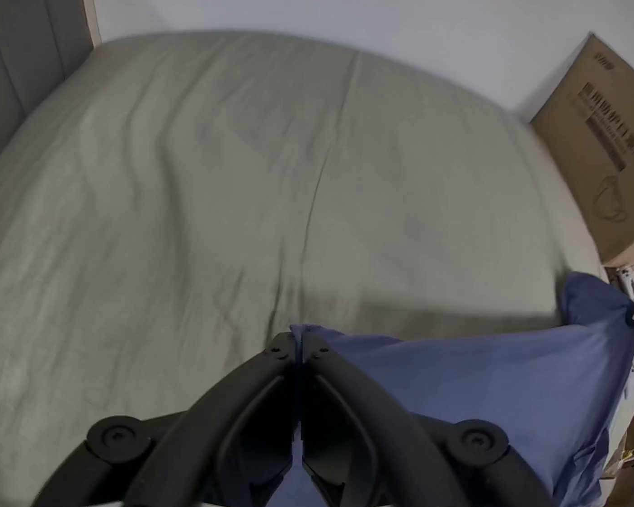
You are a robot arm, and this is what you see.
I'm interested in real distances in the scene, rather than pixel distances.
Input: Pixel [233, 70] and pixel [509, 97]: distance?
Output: roughly 88.8 centimeters
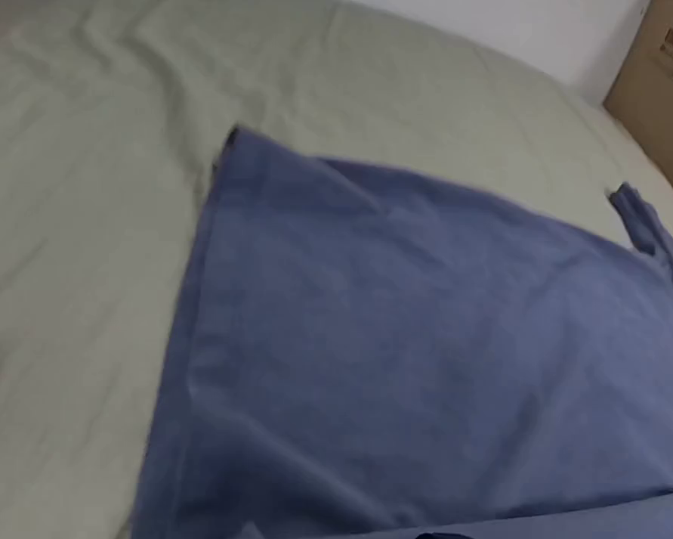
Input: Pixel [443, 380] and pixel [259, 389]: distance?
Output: roughly 9.4 centimeters
